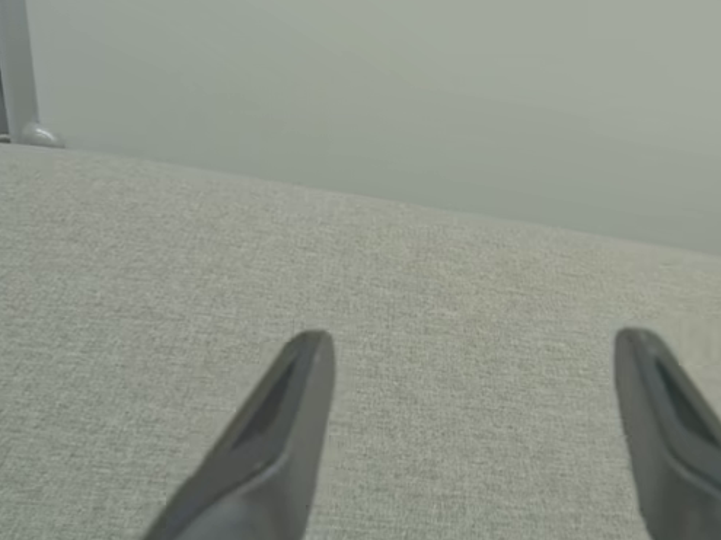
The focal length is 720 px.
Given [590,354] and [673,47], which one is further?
[673,47]

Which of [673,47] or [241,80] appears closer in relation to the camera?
[673,47]

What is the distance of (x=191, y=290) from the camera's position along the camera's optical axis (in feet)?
1.045

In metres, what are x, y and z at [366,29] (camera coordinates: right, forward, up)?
(0.006, 0.608, 0.201)

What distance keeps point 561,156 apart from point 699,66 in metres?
0.139

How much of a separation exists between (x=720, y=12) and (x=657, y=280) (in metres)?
0.306

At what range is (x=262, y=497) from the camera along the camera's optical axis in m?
0.078

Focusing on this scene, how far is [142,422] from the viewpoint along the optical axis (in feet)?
0.828

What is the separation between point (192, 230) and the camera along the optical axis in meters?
0.365

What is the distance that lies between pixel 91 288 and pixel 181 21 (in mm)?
381

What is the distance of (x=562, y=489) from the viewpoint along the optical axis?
244 millimetres

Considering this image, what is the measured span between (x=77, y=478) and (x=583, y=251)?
0.964ft

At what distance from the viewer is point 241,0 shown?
609 mm

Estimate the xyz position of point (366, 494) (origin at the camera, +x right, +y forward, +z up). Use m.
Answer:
(0.002, 0.235, -0.075)

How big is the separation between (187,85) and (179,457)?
48.3 centimetres

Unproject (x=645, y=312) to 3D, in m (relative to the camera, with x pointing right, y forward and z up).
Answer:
(0.146, 0.350, -0.021)

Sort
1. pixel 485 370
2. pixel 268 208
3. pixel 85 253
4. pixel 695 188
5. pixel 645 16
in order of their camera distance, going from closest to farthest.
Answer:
1. pixel 485 370
2. pixel 85 253
3. pixel 268 208
4. pixel 645 16
5. pixel 695 188

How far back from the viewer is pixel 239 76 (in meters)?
0.647

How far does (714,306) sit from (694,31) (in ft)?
1.018

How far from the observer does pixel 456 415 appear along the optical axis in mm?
270

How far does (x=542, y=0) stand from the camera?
22.70 inches

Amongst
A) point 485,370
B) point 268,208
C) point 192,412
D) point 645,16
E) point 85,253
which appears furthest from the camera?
point 645,16

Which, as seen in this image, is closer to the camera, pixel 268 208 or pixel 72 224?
pixel 72 224
